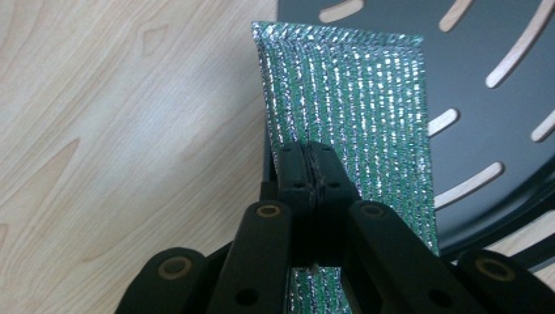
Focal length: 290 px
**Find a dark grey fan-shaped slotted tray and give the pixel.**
[498, 84]

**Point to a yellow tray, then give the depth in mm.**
I don't see any yellow tray in this image.

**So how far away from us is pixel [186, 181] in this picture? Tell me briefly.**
168 millimeters or so.

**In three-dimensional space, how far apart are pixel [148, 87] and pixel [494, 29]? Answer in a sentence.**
I get 194 millimeters.

